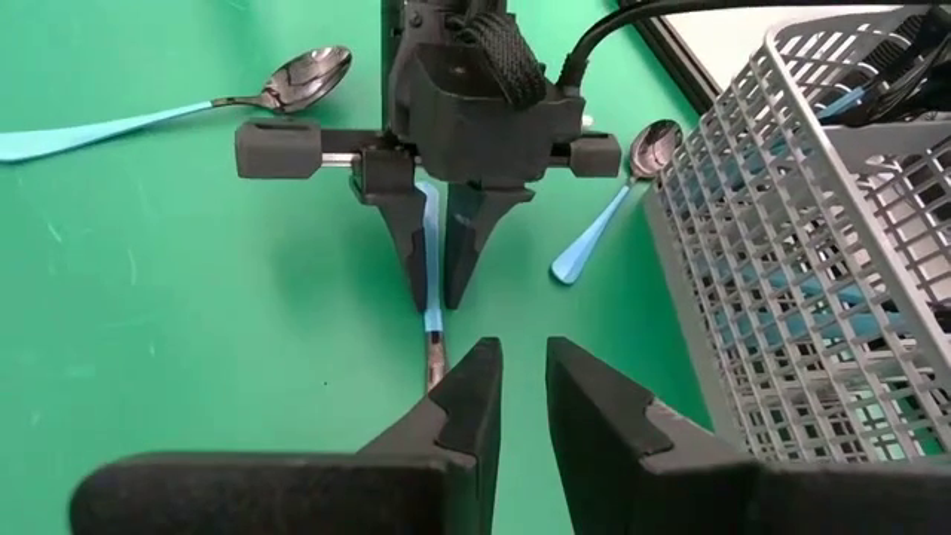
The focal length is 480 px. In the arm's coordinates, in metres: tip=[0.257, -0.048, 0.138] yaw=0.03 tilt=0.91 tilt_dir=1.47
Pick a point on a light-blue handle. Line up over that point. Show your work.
Light-blue handle: pixel (24, 146)
Spot straight below the gripper: (448, 461)
Offset right in the picture ≈ -0.240 m
Offset up in the picture ≈ 0.151 m
Picture right, in the arm's axes = (cos(yaw), sin(yaw)) = (cos(0.03), sin(0.03)) = (1.000, 0.030)
Picture up, in the arm's axes = (-sin(yaw), cos(yaw)) = (-0.030, 1.000)
Move = offset right * picture right + offset up * picture up = -0.240 * (1.000, 0.030) + 0.151 * (-0.030, 1.000) = (-0.245, 0.144) m
New position = tip + move = (0.257, -0.048) + (-0.245, 0.144) = (0.012, 0.096) m
Distance to move = sqrt((-0.245)^2 + 0.144^2) = 0.284 m
Lined up to begin with (within 0.02 m)? 0.284 >= 0.02, so no
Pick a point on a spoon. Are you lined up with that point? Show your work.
Spoon: pixel (656, 143)
Spot straight below the gripper: (448, 461)
Offset right in the picture ≈ 0.145 m
Offset up in the picture ≈ 0.223 m
Picture right, in the arm's axes = (cos(yaw), sin(yaw)) = (cos(0.03), sin(0.03)) = (1.000, 0.030)
Picture up, in the arm's axes = (-sin(yaw), cos(yaw)) = (-0.030, 1.000)
Move = offset right * picture right + offset up * picture up = 0.145 * (1.000, 0.030) + 0.223 * (-0.030, 1.000) = (0.138, 0.227) m
New position = tip + move = (0.257, -0.048) + (0.138, 0.227) = (0.395, 0.179) m
Distance to move = sqrt(0.138^2 + 0.227^2) = 0.266 m
Lined up (within 0.02 m)? 0.266 >= 0.02, so no
